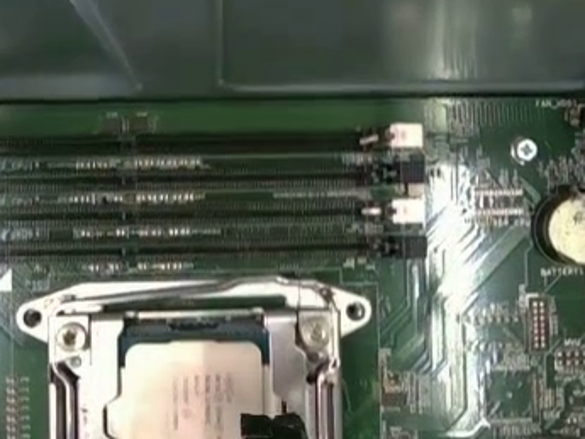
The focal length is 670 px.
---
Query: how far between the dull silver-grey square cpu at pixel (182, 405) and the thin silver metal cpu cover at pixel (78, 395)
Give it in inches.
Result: 1.2 inches.
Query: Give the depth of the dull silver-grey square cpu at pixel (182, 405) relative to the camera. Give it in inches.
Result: 7.4 inches.
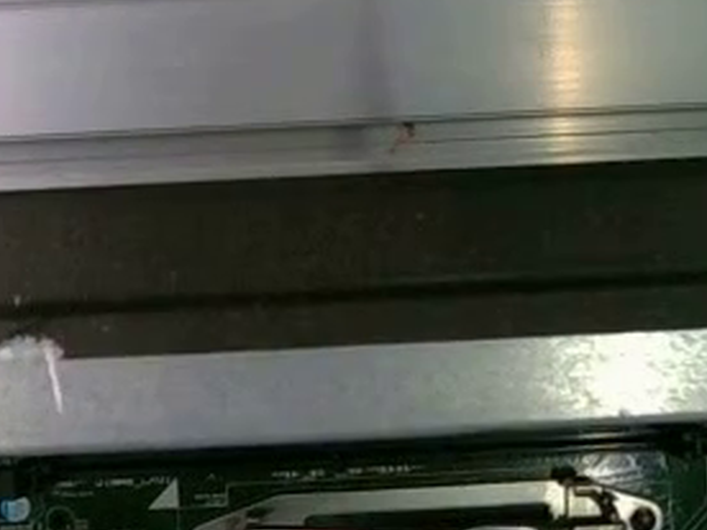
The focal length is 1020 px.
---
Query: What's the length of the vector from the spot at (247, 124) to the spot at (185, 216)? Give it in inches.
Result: 7.1 inches.
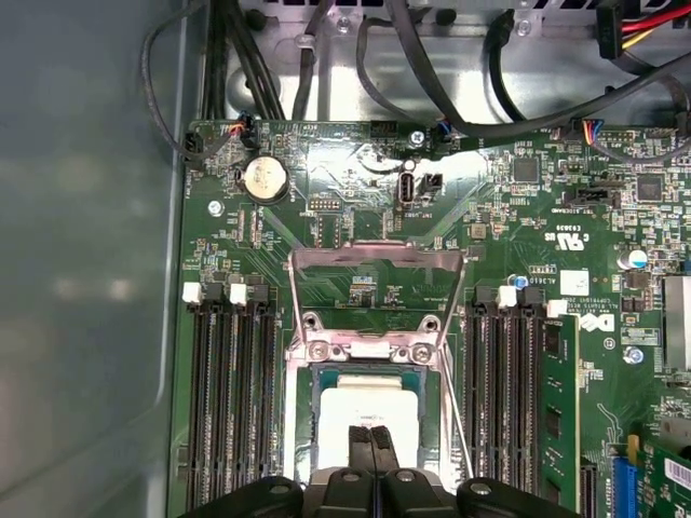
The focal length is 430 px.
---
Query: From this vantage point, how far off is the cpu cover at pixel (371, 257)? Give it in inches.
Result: 7.8 inches.
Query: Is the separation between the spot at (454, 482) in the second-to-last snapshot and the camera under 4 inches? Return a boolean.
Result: False
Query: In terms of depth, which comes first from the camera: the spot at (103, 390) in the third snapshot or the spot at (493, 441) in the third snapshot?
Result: The spot at (103, 390) in the third snapshot.
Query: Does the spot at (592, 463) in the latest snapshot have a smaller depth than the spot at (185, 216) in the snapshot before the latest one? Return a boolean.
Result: False
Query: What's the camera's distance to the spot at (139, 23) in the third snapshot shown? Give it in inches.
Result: 6.4 inches.
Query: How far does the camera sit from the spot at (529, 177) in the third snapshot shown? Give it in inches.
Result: 7.9 inches.
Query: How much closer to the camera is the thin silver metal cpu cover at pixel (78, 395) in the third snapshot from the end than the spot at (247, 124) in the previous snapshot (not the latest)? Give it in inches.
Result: 2.2 inches.
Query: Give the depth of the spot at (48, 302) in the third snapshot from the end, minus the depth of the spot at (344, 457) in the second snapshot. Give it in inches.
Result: -1.2 inches.
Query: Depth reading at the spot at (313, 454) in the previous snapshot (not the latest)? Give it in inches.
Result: 8.7 inches.
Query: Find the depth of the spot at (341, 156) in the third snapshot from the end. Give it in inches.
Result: 7.8 inches.
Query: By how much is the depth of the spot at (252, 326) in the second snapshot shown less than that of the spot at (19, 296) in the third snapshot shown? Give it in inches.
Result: 1.5 inches.
